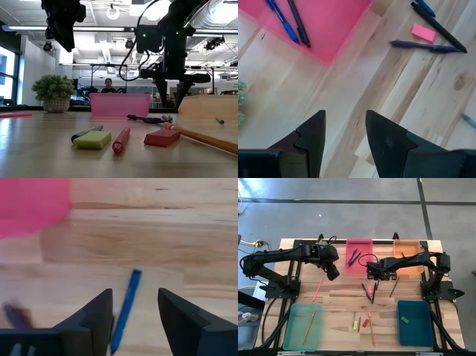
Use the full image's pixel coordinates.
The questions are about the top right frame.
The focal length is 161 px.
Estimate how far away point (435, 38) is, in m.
0.316
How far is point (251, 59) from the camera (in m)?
0.292
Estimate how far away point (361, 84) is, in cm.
30.2
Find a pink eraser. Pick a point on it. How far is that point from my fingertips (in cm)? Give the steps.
Where the fingertips would meet: pixel (348, 118), depth ≈ 11.0 cm
Pink eraser: pixel (423, 33), depth ≈ 30.9 cm
Forward = object depth - fingertip depth = 30.9 - 11.0 = 19.9 cm
Right of the fingertips ≈ 16.5 cm
Down from the fingertips ≈ -12.9 cm
Distance = √(forward² + right² + down²) = √(19.9² + 16.5² + (-12.9)²) = 28.9 cm
